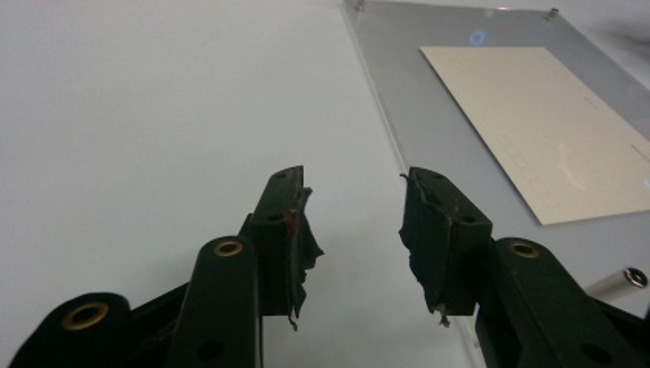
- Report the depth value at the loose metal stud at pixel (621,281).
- It's 16.9 centimetres away.
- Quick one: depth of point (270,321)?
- I'd estimate 13.9 centimetres.
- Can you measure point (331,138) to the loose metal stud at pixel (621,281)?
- Somewhere around 17.2 centimetres.
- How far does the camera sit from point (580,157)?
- I'd say 22.7 centimetres.
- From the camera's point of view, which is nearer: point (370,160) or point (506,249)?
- Point (506,249), I think.
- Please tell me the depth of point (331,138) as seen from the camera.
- 21.1 centimetres or so.
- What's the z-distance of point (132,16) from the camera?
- Somewhere near 27.6 centimetres.
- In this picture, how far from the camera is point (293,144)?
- Approximately 20.4 centimetres.
